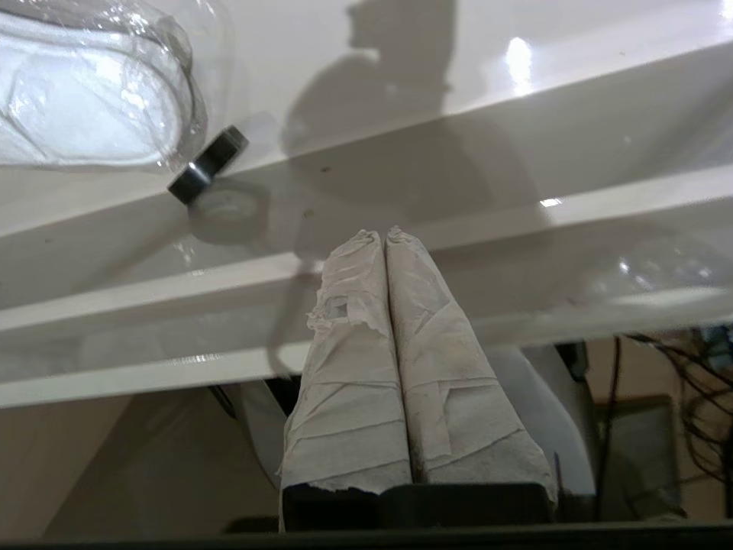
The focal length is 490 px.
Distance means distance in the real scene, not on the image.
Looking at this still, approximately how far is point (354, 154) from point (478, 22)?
11.0 centimetres

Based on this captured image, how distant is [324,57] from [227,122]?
0.288 feet

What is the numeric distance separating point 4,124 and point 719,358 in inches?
40.84

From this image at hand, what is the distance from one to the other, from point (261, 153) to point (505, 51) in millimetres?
182

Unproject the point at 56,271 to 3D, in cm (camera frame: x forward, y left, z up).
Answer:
(38.0, 24.8, 0.3)

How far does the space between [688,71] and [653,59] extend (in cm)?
2.0

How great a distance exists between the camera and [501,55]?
0.305m

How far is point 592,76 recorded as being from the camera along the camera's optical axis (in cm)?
30.6

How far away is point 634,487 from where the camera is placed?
1.040 metres

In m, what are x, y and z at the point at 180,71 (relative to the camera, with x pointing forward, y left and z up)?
(0.335, 0.129, 0.141)

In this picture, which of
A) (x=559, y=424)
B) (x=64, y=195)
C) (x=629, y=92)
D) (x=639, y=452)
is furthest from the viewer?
(x=639, y=452)

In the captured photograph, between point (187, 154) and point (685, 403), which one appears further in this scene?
point (685, 403)

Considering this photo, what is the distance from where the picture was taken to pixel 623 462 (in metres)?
1.025

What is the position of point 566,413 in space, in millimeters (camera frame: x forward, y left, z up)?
(711, -281, -196)

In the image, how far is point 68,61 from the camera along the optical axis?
12.15 inches

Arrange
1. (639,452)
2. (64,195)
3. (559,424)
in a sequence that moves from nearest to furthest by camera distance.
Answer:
(64,195)
(559,424)
(639,452)

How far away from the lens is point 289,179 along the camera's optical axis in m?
0.349

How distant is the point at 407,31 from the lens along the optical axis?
0.999 ft

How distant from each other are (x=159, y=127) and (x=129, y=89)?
0.101 ft

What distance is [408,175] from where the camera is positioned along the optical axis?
0.308 m

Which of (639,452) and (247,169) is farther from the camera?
(639,452)

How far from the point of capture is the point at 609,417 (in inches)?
39.40
